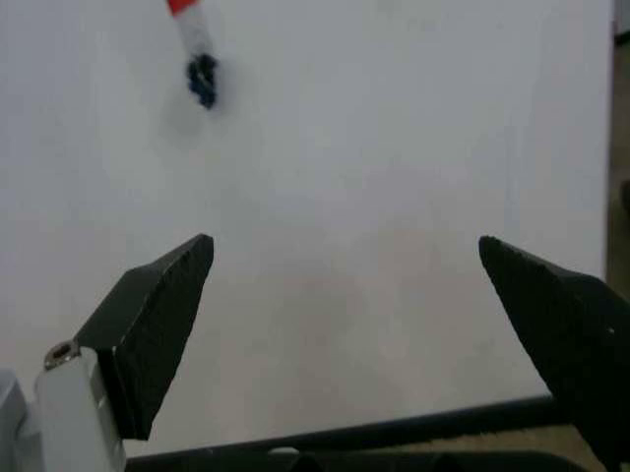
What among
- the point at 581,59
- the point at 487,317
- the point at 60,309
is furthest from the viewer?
the point at 60,309

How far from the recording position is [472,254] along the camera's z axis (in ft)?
1.617

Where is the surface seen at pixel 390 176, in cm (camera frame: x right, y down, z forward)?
(11.8, -7.0, 48.0)

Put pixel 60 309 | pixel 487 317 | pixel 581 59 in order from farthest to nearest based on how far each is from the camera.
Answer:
pixel 60 309 → pixel 487 317 → pixel 581 59

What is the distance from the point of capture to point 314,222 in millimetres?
526

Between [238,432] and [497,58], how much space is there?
0.722 m

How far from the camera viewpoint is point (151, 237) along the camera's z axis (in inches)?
23.61

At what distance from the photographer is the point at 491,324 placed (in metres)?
0.524

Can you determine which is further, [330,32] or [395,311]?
[395,311]

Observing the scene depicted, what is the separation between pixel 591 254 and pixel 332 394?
1.514 ft

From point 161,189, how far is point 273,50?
272mm

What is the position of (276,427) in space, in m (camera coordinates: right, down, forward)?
(-0.078, 0.310, 0.696)

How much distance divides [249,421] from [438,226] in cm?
50.9

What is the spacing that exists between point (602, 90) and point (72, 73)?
2.555 ft

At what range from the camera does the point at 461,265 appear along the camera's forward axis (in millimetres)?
502

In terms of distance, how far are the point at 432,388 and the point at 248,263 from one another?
380mm

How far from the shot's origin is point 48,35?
1.677 ft

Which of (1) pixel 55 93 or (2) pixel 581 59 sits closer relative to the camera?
(2) pixel 581 59

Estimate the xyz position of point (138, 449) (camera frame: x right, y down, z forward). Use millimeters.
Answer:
(-439, 400, 797)

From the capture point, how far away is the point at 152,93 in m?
0.511

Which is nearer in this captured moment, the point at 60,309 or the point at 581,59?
the point at 581,59

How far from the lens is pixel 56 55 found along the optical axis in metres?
0.519

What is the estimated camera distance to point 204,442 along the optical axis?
755 millimetres
